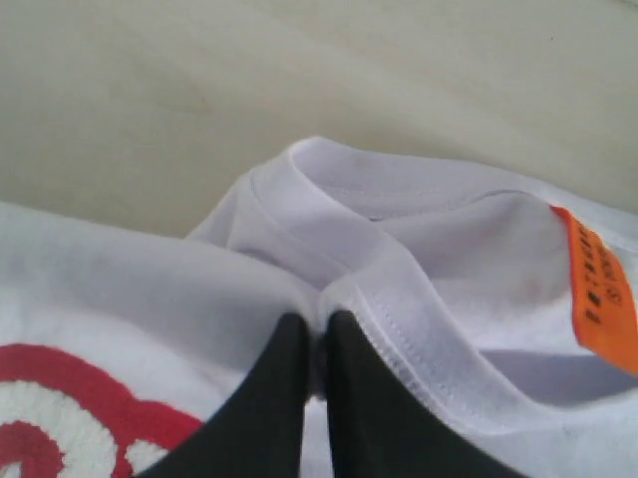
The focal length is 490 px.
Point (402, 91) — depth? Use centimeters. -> Maybe 17.4 cm.
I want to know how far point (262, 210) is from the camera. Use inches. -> That's 5.5 in.
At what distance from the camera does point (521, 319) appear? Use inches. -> It's roughly 5.1 in from the lens.
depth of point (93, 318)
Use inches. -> It's 5.7 in away.
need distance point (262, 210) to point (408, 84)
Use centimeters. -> My estimate is 7.4 cm.
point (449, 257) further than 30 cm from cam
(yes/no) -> no
